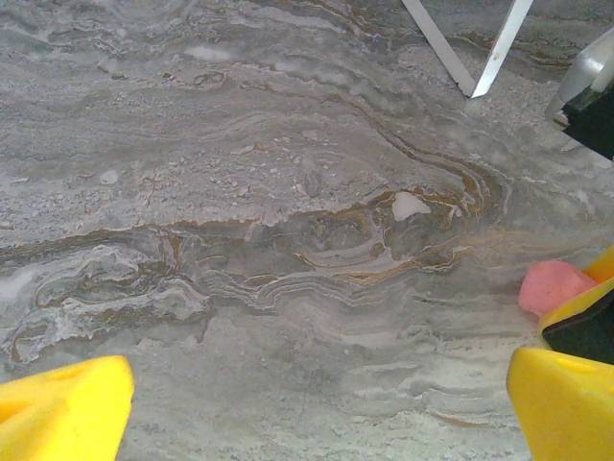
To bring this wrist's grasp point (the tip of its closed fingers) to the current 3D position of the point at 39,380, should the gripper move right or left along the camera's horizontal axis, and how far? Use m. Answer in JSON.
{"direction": "left", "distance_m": 0.057}

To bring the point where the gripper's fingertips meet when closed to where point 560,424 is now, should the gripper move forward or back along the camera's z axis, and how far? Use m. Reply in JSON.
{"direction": "back", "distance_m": 0.019}

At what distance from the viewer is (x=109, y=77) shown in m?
0.260

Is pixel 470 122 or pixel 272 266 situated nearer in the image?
pixel 272 266

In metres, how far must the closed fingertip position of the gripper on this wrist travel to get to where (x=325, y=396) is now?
0.095

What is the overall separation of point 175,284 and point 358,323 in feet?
0.323

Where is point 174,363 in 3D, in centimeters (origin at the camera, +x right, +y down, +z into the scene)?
(-6.7, 6.5, 18.4)

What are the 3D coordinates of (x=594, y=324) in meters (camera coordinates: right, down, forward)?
(0.092, 0.030, 0.121)

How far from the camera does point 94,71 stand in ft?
0.862

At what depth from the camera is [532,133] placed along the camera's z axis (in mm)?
240

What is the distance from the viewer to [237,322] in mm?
192

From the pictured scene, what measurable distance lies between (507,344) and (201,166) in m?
0.196

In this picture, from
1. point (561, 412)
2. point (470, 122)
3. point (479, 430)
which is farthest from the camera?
point (470, 122)

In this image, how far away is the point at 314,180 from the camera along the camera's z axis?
22.6cm

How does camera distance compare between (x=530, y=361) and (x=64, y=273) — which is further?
(x=64, y=273)

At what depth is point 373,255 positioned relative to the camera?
206 mm

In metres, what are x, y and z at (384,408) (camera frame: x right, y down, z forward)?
(0.034, 0.083, 0.175)

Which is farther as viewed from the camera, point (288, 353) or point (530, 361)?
point (288, 353)

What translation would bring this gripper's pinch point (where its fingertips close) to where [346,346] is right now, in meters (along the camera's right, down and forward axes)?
(0.016, 0.022, 0.094)

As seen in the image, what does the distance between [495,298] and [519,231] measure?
44 millimetres

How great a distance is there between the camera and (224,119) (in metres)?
0.245

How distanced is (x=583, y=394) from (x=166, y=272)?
0.611 ft

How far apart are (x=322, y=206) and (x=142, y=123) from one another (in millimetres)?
132

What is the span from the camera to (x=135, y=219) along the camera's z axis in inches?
8.49

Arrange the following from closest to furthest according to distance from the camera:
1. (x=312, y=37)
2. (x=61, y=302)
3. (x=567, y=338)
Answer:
(x=567, y=338) → (x=61, y=302) → (x=312, y=37)

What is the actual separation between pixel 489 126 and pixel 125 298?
241 millimetres

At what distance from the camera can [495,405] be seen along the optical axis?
176 millimetres
